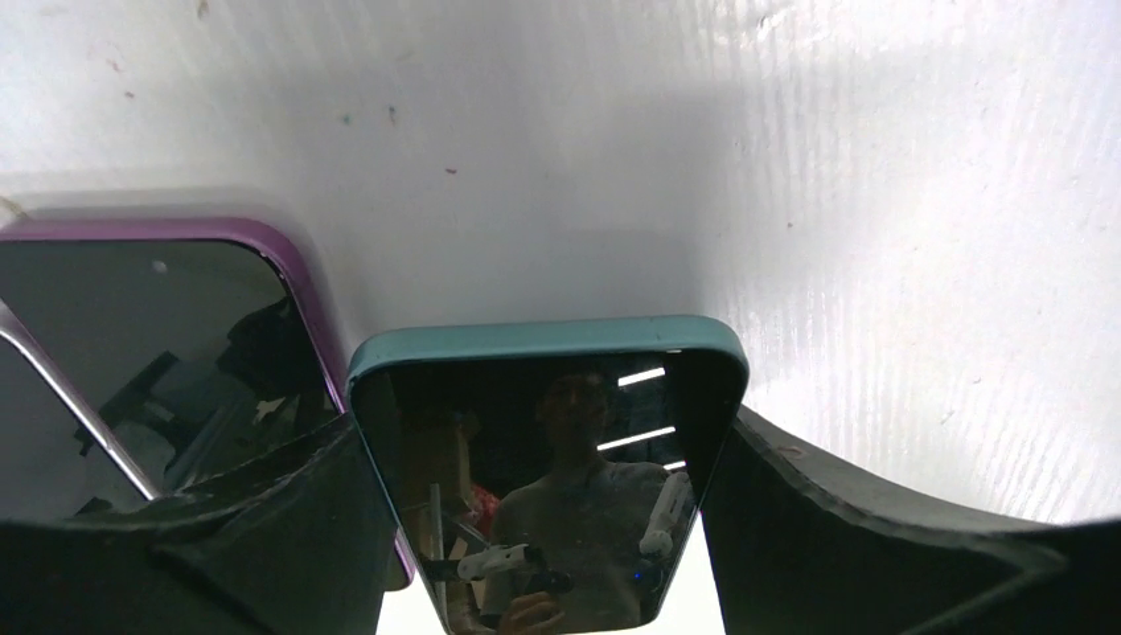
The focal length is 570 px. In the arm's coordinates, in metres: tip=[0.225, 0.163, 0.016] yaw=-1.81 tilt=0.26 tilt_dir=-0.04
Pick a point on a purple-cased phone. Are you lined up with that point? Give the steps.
Purple-cased phone: at (246, 232)
Spot straight below the gripper: (556, 390)
Offset right in the image ≈ -0.067 m
Offset up in the image ≈ 0.045 m
Image right, in the arm's axes = (cos(yaw), sin(yaw)) = (cos(-1.81), sin(-1.81)) = (-0.237, -0.972)
Image up, in the arm's axes = (-sin(yaw), cos(yaw)) = (0.972, -0.237)
Move = offset right × image right + offset up × image up = -0.067 × (-0.237, -0.972) + 0.045 × (0.972, -0.237) = (0.060, 0.054) m
Target = tip + move = (0.225, 0.163) + (0.060, 0.054) = (0.285, 0.217) m
Length of the move = √(0.060² + 0.054²) = 0.081 m
Lined up (within 0.02 m)? 0.081 ≥ 0.02, so no
